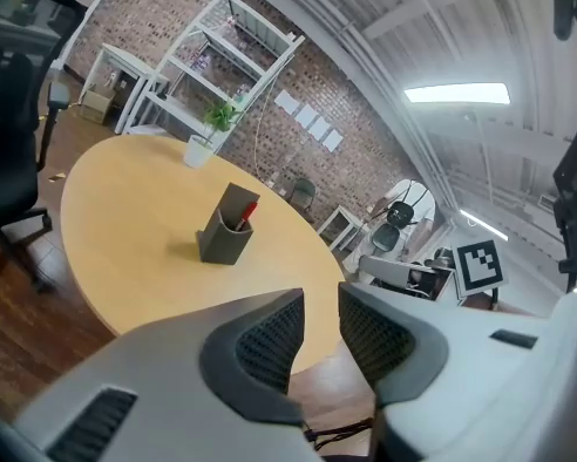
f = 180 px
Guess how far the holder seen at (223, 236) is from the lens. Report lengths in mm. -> 357 millimeters
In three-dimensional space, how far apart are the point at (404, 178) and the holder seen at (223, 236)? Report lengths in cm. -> 365.2 centimeters
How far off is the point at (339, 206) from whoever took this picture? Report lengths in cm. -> 289.6 centimeters
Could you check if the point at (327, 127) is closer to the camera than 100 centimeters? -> no
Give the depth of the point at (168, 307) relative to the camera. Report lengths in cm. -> 25.0 centimeters
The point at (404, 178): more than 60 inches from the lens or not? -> yes
